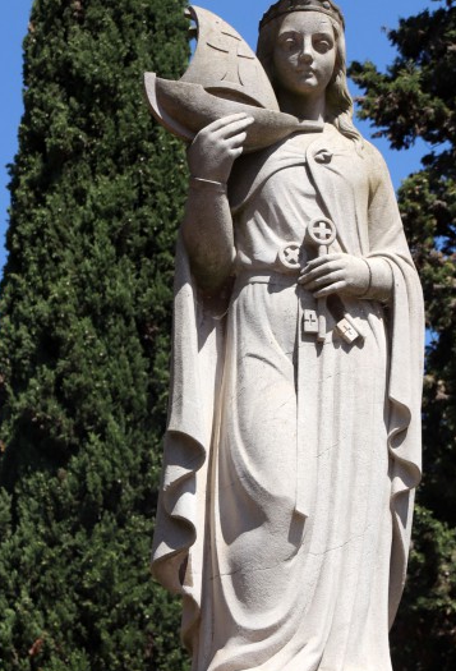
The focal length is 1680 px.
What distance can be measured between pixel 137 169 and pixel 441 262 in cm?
363

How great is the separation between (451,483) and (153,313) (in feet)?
12.4

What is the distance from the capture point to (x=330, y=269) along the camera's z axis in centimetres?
820

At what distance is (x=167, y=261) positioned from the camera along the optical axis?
18.3 meters

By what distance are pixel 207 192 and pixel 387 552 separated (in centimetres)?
196

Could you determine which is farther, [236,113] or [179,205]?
[179,205]

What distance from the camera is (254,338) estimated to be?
8.21 m

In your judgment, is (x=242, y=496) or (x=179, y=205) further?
(x=179, y=205)

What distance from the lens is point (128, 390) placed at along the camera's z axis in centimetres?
1770

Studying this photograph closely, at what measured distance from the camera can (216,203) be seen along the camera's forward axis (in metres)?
8.28

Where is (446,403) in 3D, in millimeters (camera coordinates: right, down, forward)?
(2440, 755, 18736)

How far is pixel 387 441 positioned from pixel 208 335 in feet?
3.42

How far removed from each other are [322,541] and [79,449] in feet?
32.4

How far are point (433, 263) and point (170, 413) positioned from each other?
1140 cm

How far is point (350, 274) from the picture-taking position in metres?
8.21

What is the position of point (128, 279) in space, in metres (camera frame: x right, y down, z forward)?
(-1.06, -0.60, 18.04)

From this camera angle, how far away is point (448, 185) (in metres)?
19.5

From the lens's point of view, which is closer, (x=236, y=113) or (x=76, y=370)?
(x=236, y=113)

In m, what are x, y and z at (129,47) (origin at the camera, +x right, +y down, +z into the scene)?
(-1.10, -3.21, 18.97)

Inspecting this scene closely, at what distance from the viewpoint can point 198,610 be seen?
796 centimetres

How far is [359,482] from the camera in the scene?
807 cm
